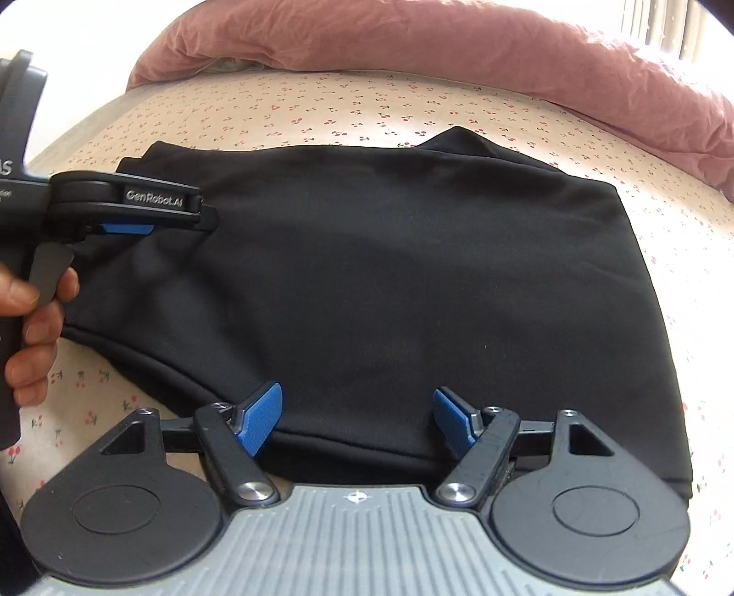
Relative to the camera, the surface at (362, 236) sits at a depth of 20 cm.
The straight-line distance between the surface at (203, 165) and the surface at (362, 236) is 17 cm.
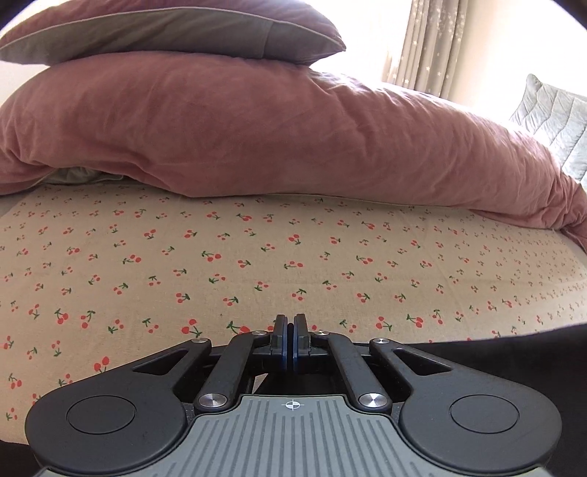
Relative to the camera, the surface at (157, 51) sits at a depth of 28 cm.
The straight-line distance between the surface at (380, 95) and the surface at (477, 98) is 207 cm.
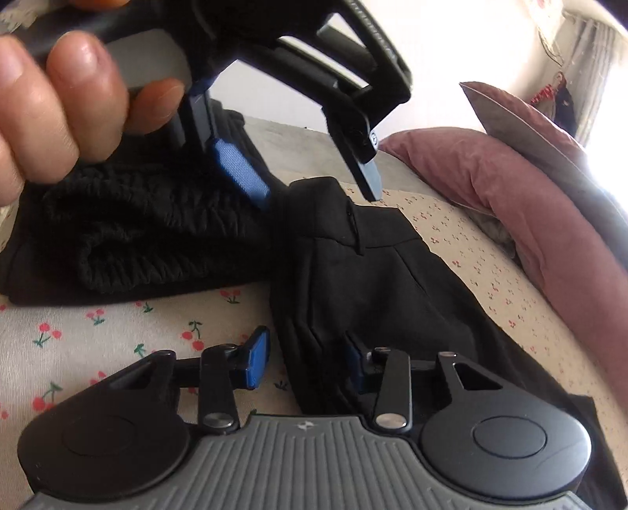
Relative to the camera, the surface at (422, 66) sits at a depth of 109 cm.
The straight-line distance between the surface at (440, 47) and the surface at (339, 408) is 160 cm.
